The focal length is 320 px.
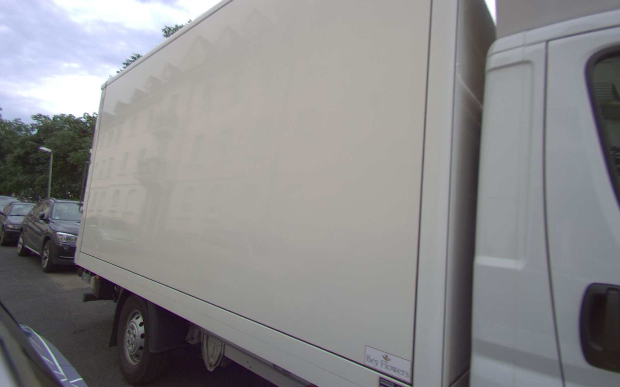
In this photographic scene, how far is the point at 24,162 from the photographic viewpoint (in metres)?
29.6

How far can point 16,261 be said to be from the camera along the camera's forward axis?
716 cm

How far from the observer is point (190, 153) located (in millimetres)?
2426

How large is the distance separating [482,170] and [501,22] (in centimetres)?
50

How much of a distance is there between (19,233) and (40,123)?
28.9 metres

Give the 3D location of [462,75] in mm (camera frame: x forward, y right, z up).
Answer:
(1140, 557, 401)

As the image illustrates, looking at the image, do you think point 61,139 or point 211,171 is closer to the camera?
point 211,171

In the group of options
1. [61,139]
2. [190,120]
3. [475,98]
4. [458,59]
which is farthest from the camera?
[61,139]

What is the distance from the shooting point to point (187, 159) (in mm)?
2446

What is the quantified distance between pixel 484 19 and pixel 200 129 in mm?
1849

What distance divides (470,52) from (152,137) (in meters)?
2.56

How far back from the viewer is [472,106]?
105 cm

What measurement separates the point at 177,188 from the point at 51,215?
6792mm

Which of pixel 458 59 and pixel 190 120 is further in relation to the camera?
pixel 190 120

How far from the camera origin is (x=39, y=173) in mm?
28764

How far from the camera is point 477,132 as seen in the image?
1.06 m

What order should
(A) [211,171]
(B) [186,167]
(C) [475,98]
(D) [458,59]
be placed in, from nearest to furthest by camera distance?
(C) [475,98] → (D) [458,59] → (B) [186,167] → (A) [211,171]

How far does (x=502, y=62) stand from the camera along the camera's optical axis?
3.36 feet

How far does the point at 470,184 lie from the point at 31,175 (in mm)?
36946

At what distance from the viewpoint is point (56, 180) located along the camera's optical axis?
2638 cm

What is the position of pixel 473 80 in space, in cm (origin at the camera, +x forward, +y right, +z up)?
(108, 56, 36)

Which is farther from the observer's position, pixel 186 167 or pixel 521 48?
pixel 186 167

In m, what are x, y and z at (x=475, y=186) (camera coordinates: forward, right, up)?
(1.01, 0.54, 0.02)
